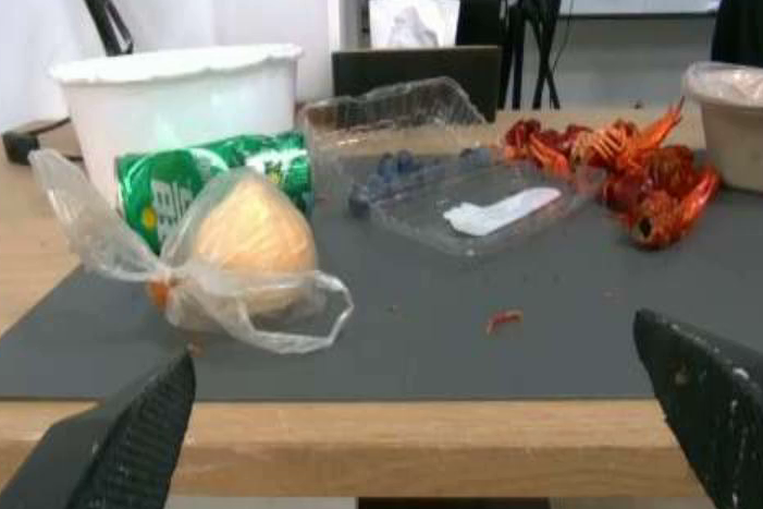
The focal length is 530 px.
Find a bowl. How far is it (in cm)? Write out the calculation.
Location: (147, 101)
Edges: (77, 137), (300, 53)
Size in pixels = sqrt((300 - 77)^2 + (137 - 53)^2) = 238 px
Physical size ≈ 20.4 cm
Depth = focal length * physical size / size in pixels = 530 * 20.4 / 238 = 45.4 cm
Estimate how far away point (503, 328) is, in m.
0.300
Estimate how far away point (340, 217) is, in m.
0.450
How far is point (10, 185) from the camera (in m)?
0.574
